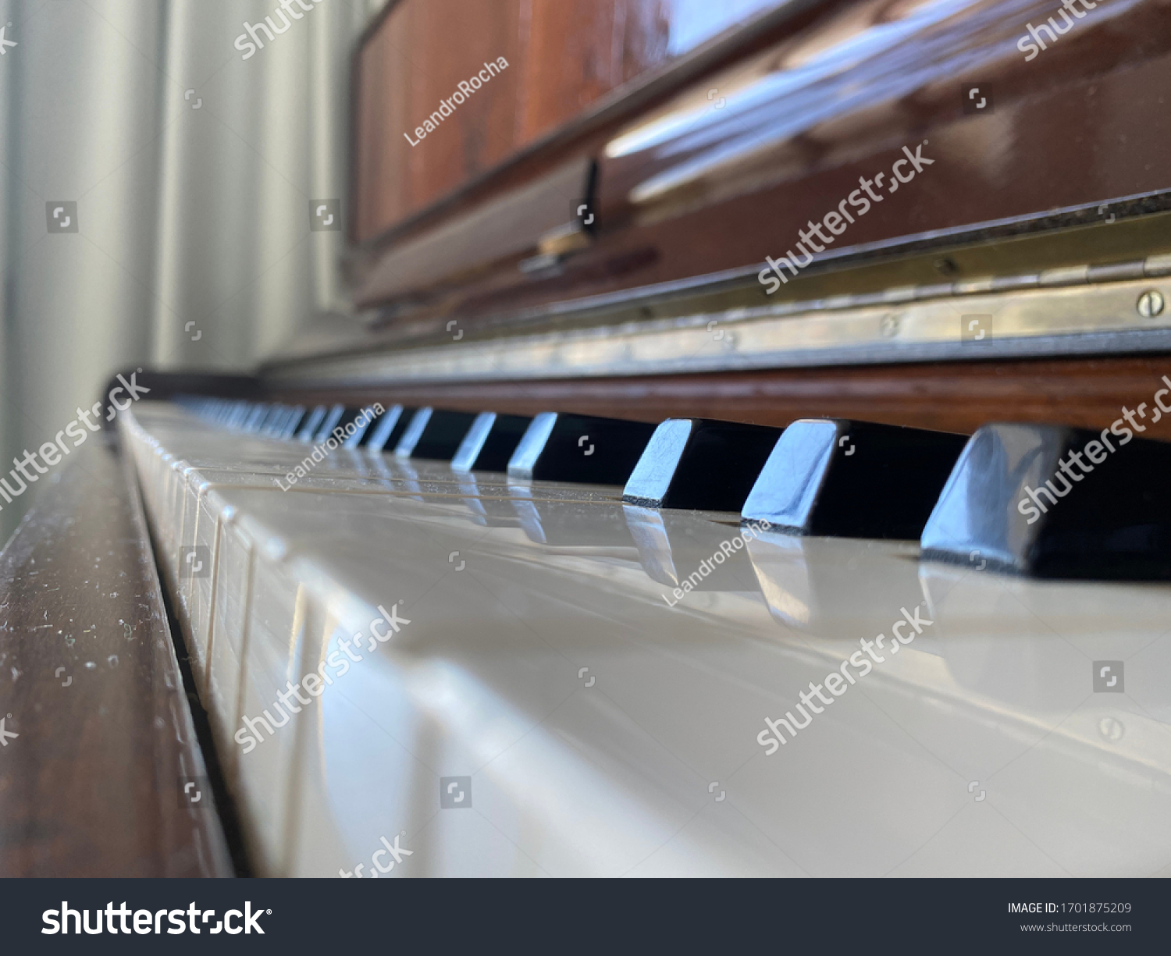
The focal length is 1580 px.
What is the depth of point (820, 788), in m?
0.088
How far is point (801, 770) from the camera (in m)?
0.089
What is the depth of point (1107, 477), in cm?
15.2
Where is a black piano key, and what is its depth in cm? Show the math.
Location: (852, 480)
Edge pixels: (749, 496), (952, 466)
Span in the image = √((952 - 749)² + (496 - 466)²) = 205 px
Real span ≈ 2.3 cm
Depth = focal length · real span / span in the image = 1580 · 2.3 / 205 = 17.7 cm
